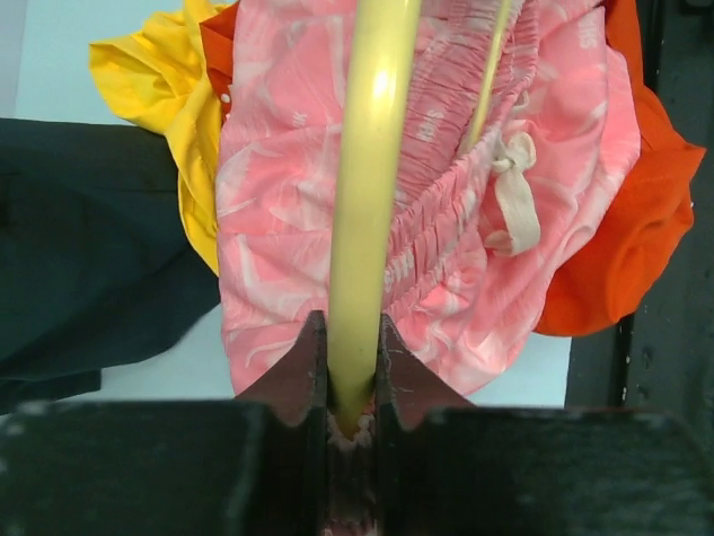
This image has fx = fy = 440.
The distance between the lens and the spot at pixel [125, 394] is 50.3 cm.
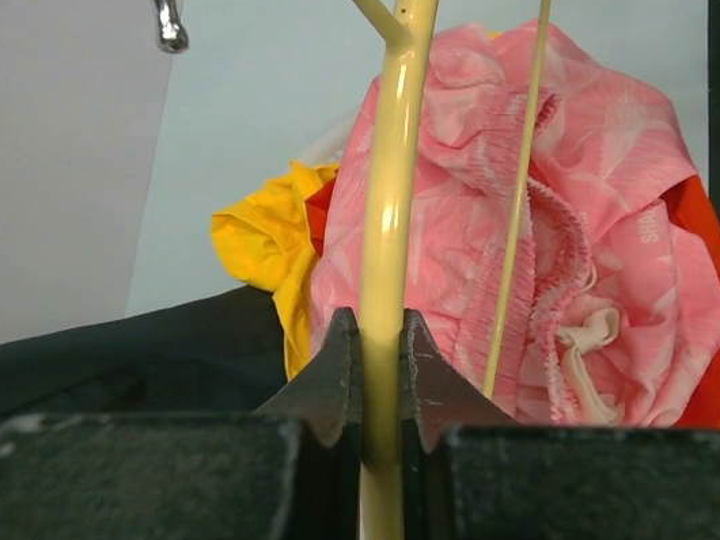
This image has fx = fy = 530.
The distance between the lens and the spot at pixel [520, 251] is 28.6 cm.
